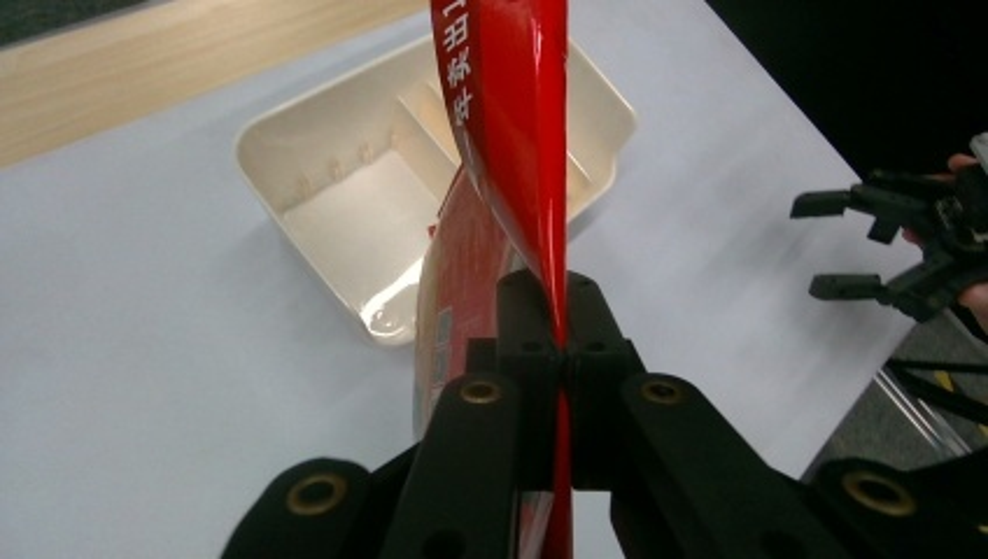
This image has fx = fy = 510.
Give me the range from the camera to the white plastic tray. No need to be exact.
15 in
